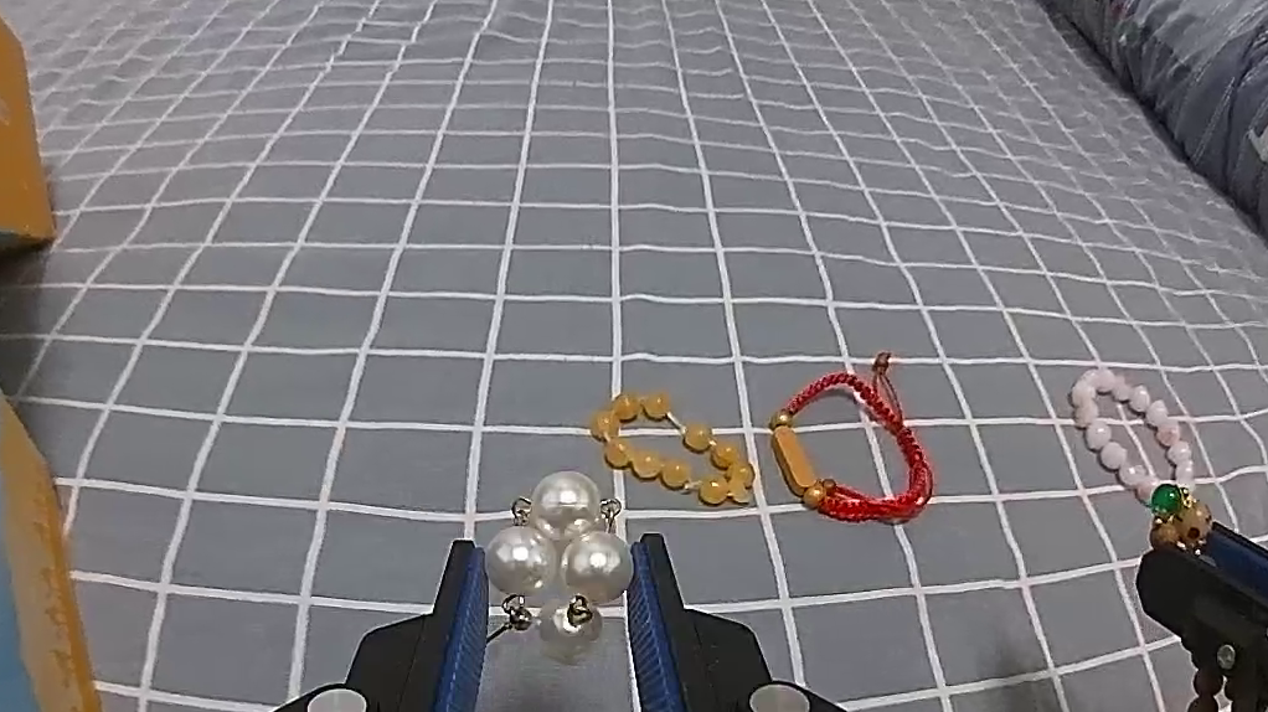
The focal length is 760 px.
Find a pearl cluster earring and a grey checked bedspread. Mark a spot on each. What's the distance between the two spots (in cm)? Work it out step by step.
Pearl cluster earring: pixel (562, 565), depth ≈ 12.5 cm
Grey checked bedspread: pixel (424, 144), depth ≈ 41.4 cm
Difference in the image plane ≈ 18.3 cm
Depth difference = 41.4 - 12.5 = 28.9 cm
Total distance = sqrt(difference in the image plane^2 + depth difference^2) = sqrt(18.3^2 + 28.9^2) = 34.2 cm
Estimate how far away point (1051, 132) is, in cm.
50.6
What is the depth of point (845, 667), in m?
0.21
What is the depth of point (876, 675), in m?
0.21
